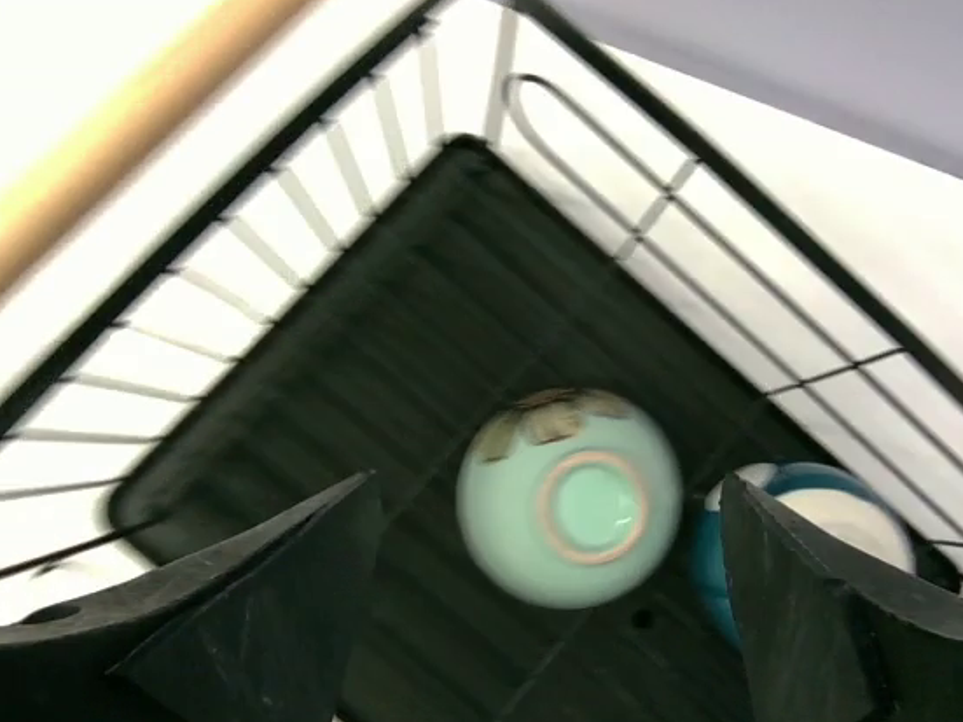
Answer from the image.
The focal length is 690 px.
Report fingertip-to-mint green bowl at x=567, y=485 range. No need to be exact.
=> It measures 172 millimetres.
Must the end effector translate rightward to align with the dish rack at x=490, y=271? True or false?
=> false
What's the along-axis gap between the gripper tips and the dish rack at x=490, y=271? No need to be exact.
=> Roughly 238 millimetres ahead of the tips.
